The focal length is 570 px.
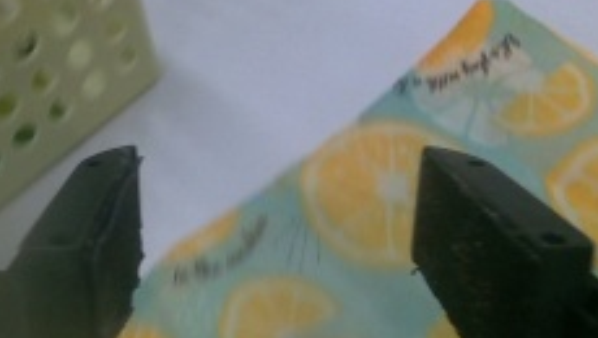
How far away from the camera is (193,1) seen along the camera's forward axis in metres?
0.240

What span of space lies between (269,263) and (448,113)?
78 millimetres

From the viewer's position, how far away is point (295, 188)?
17.9 centimetres

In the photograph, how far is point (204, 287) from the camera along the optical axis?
0.164m

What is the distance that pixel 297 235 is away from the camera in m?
0.170

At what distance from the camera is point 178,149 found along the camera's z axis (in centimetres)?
19.5

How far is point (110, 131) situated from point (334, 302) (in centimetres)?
10.4

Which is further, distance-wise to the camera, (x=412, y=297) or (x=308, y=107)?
(x=308, y=107)

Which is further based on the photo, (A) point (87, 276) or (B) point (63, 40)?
(B) point (63, 40)

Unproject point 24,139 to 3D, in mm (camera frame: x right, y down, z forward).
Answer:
(-91, -10, 177)

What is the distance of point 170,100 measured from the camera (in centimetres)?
20.9

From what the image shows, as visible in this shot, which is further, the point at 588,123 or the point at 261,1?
the point at 261,1

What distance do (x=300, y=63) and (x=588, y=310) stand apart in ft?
0.510

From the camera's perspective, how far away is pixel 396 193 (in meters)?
0.176

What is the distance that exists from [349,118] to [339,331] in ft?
0.248

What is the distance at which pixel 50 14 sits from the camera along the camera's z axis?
154 mm

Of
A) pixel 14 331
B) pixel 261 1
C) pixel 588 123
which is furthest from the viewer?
pixel 261 1

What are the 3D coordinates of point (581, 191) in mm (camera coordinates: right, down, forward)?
(81, 6, 176)

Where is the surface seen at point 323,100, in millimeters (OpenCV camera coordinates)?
(8, -25, 203)

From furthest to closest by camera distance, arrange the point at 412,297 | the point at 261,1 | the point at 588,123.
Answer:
the point at 261,1, the point at 588,123, the point at 412,297

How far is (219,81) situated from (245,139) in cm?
3.0

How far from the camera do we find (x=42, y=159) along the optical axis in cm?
18.6
